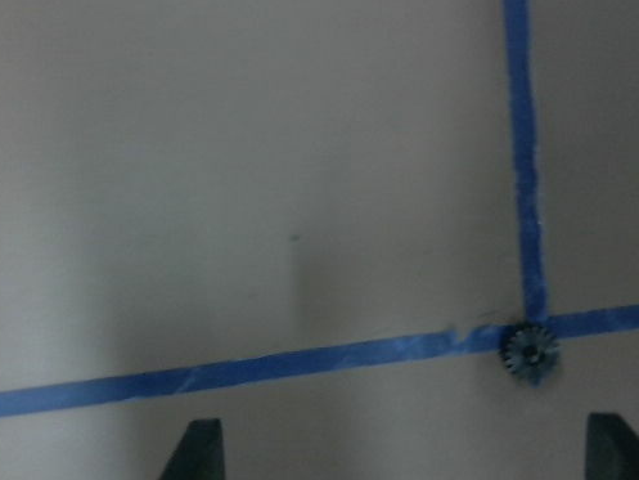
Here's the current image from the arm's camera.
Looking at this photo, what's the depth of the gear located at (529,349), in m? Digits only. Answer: 0.242
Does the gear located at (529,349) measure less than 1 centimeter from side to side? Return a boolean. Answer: false
